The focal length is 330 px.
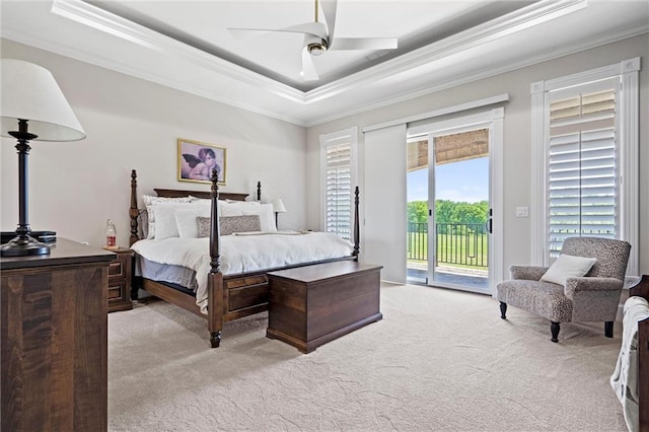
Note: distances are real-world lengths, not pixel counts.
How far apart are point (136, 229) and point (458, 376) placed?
3.87 meters

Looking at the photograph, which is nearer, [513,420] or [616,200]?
[513,420]

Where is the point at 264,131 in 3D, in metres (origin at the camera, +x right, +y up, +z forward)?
(-1.03, 1.45, 5.58)

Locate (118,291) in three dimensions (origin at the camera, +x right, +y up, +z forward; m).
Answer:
(-2.28, -0.83, 3.60)

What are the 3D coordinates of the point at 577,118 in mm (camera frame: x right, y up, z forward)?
(2660, 1029, 3428)

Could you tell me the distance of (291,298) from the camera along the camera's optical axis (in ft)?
8.64

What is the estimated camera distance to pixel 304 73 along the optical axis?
3336mm

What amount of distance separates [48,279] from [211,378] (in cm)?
134

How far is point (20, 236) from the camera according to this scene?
1250 millimetres

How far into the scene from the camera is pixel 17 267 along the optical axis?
1.01 m

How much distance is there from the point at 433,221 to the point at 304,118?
3023 millimetres

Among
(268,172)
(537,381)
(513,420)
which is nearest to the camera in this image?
(513,420)

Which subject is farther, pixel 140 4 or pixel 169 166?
pixel 169 166

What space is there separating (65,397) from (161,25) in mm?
3636

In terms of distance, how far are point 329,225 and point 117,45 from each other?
153 inches

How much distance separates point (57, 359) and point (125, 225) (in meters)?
3.37

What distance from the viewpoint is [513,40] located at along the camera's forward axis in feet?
11.0

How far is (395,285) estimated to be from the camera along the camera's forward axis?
4832 mm

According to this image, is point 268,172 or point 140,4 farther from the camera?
point 268,172

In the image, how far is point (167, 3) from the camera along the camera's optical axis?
120 inches

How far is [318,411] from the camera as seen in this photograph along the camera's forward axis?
176 cm

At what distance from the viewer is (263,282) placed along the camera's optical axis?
2922mm

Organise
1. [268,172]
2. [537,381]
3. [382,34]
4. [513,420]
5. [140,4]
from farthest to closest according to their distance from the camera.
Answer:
[268,172], [382,34], [140,4], [537,381], [513,420]
